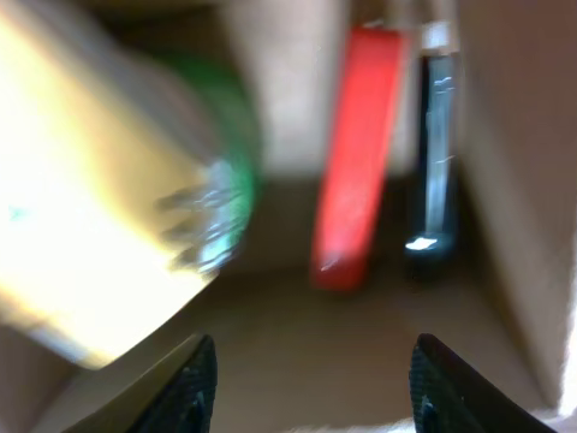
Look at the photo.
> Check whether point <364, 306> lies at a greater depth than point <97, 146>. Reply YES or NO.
YES
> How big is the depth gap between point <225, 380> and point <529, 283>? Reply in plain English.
Taking point <529, 283> as the reference, point <225, 380> is farther away by 34 mm.
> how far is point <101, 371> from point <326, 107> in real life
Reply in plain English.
The 3D distance between point <326, 107> and point <101, 371> comes to 150 mm.
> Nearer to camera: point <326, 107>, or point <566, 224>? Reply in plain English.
Comparing how far point <326, 107> and point <566, 224> are from the camera, the nearer is point <566, 224>.
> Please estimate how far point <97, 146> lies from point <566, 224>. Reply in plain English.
From point <97, 146> to point <566, 224> it is 115 mm.
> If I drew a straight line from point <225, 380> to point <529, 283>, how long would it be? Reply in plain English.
distance from point <225, 380> to point <529, 283> is roughly 112 mm
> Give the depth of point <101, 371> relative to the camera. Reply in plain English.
The z-distance from the camera to point <101, 371> is 170 mm.
